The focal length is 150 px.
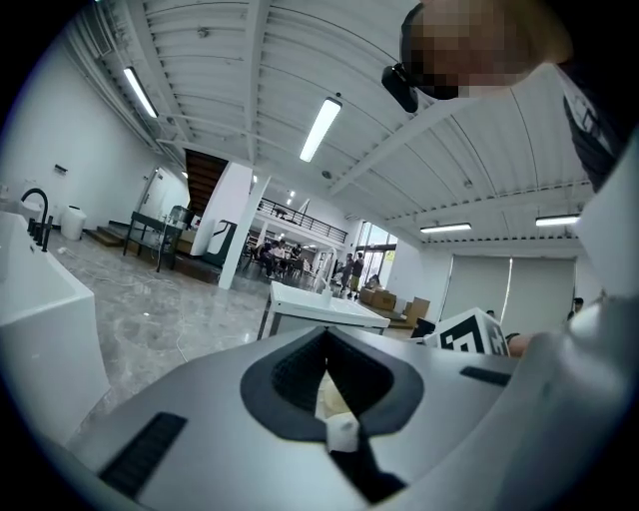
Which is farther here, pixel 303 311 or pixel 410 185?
pixel 410 185

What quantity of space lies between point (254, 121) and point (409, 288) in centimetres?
590.9

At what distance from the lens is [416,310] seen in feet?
13.69

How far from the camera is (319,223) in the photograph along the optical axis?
497.9 centimetres

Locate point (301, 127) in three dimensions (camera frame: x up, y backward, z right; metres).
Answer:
(1.924, -1.859, -0.313)

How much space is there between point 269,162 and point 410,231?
168.79 inches

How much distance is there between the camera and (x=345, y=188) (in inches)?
126.95

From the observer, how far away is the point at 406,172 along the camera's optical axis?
210.7 cm

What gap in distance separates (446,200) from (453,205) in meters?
0.22

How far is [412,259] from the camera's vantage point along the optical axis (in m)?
4.80

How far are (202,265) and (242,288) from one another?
0.96 meters

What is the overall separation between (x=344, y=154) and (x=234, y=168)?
8.569ft

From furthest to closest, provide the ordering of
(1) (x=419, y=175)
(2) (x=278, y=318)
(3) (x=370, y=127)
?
1. (1) (x=419, y=175)
2. (3) (x=370, y=127)
3. (2) (x=278, y=318)

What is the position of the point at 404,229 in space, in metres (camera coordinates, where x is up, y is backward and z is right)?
(0.785, -4.226, 2.529)

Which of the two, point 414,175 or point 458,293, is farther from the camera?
point 458,293

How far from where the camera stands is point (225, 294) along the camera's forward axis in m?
2.34

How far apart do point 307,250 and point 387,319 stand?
4386 millimetres

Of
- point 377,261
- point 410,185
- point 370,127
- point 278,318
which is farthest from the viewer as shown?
point 377,261

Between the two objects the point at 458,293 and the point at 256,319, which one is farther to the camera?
the point at 458,293

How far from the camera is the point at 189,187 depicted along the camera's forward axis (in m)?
3.38

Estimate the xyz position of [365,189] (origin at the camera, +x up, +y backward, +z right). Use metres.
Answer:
(1.346, -2.876, 0.901)

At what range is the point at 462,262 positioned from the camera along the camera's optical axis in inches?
138.26

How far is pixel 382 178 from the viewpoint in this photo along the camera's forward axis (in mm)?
2478
